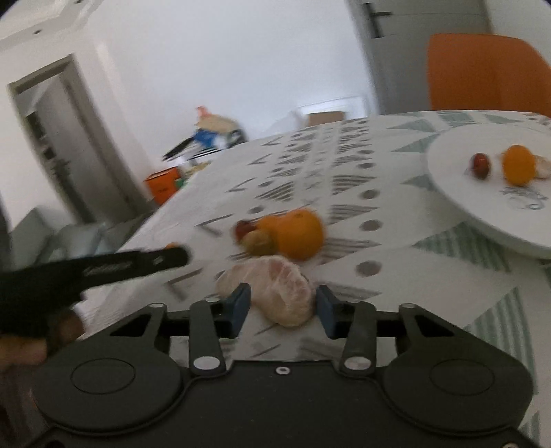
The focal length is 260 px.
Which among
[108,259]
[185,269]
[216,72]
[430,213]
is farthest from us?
[216,72]

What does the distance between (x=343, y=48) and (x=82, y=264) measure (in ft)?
5.51

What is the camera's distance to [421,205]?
206 millimetres

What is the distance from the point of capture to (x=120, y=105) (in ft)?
6.61

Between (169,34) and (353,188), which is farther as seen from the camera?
(169,34)

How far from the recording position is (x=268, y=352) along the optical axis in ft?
0.51

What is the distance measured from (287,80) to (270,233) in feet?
5.35

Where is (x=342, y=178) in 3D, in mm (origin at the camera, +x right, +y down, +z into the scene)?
(66, -56, 282)

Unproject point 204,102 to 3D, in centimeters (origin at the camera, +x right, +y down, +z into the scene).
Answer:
(-62.6, -99.8, 179.8)

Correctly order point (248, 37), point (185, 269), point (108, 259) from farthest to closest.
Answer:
point (248, 37) > point (185, 269) > point (108, 259)

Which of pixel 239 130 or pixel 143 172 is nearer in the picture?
pixel 239 130

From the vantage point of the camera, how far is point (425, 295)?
14.4cm

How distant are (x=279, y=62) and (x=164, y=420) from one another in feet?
5.93

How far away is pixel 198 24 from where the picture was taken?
1.36 metres

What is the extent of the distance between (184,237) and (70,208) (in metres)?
2.81

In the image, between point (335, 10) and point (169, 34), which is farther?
point (169, 34)

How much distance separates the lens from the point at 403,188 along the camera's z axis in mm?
233

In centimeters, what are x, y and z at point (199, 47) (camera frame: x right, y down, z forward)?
(-62.2, -133.9, 148.7)

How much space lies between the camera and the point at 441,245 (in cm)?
16.7

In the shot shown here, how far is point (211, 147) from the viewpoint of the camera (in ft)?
5.89

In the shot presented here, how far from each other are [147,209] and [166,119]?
1.09 m

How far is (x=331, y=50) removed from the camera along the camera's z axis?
1.30 meters

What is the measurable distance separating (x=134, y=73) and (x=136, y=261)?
2.48 m
